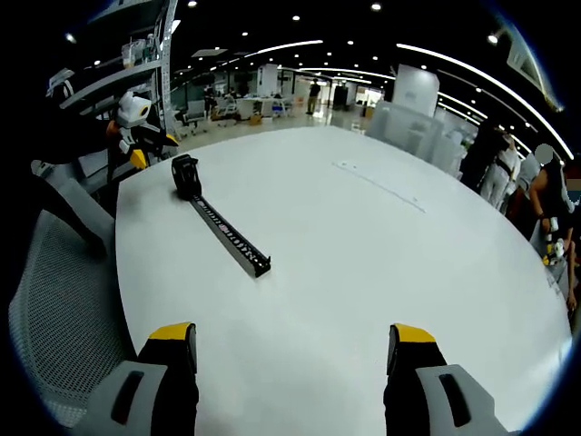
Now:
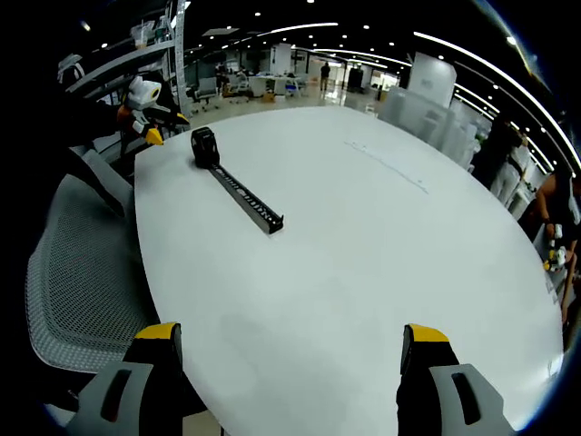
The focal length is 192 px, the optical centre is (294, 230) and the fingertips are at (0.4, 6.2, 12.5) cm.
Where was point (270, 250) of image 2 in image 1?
[256, 294]
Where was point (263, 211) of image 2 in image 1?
[248, 250]
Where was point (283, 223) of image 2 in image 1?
[270, 265]
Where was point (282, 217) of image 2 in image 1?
[269, 258]
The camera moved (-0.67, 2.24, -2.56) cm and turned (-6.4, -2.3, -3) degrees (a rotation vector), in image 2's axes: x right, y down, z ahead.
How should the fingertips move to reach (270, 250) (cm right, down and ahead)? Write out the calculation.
Match in image 1: (256, 294)
Lens distortion: too large to triangulate
Depth by eye ≈ 24.7 cm
Right of the camera = (x - centre x) * depth / focal length = (270 - 294) * 24.7 / 192 = -3.1 cm
Down from the camera = (y - centre y) * depth / focal length = (250 - 230) * 24.7 / 192 = 2.6 cm
Offset = (right, down, depth) - fingertips = (-3.1, 2.6, 24.7) - (0.4, 6.2, 12.5) = (-3.5, -3.6, 12.2) cm
Is that point where the fingertips would close? no
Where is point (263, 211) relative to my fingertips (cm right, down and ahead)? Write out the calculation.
Match in image 1: (248, 250)
Lens distortion: small
Corrected for the turn = (248, 250) rotated by (6.4, 2.3, 3) degrees = (256, 226)
Shift in y = 226 - 211 = 15 px
Pixels from centre = 226 - 230 = -4 px
Depth = (focal length * move down - pixels from centre * move ahead) / shift = (192 * 2.24 - (-4) * (-2.56)) / 15 = (430.08 - 10.24) / 15 = 419.84 / 15 = 28.0 cm
Right of the camera = (x - centre x) * depth / focal length = (263 - 294) * 28.0 / 192 = -4.5 cm
Down from the camera = (y - centre y) * depth / focal length = (211 - 230) * 28.0 / 192 = -2.8 cm
Offset = (right, down, depth) - fingertips = (-4.5, -2.8, 28.0) - (0.4, 6.2, 12.5) = (-4.9, -9.0, 15.5) cm
Is that point where the fingertips would close? no
